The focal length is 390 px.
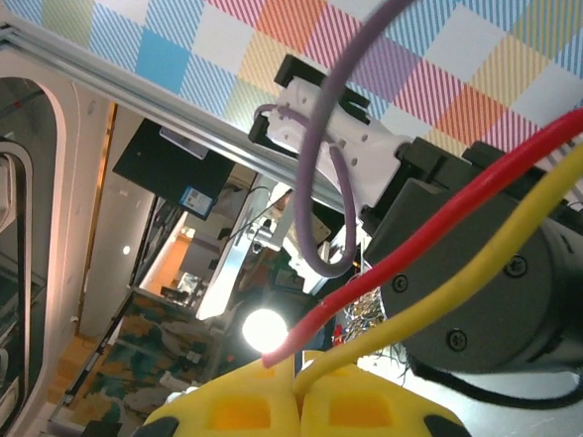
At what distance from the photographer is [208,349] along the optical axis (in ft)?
11.715

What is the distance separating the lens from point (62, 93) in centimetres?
309.0

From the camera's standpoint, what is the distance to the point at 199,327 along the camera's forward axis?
11.792 feet

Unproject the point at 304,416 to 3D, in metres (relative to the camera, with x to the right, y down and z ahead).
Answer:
(0.002, 0.032, 0.063)

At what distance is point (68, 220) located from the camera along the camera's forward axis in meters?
4.171

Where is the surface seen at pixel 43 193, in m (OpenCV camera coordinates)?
(-2.367, -0.236, 3.694)

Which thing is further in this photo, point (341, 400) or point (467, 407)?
point (467, 407)

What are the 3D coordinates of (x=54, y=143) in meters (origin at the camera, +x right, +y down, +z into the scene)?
(-2.171, -0.688, 3.553)

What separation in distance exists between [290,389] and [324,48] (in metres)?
0.652

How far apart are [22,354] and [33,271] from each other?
3.989ft

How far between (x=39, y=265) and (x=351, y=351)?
4.937 m

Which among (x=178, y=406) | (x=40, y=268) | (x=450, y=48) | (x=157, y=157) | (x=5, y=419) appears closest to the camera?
(x=178, y=406)

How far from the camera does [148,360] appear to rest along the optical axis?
351.1cm

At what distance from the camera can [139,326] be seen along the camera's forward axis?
3.542m

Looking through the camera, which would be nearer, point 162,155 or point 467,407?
point 467,407

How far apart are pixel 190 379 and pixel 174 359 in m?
0.231

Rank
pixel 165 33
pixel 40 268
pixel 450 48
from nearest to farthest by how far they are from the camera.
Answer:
pixel 450 48
pixel 165 33
pixel 40 268

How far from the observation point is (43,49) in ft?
2.338

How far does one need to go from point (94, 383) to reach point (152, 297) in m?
0.865

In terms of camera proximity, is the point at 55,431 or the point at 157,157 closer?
the point at 157,157

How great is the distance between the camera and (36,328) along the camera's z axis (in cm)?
462.1

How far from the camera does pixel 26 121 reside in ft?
10.168

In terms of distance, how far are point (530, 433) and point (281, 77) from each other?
1.597 ft
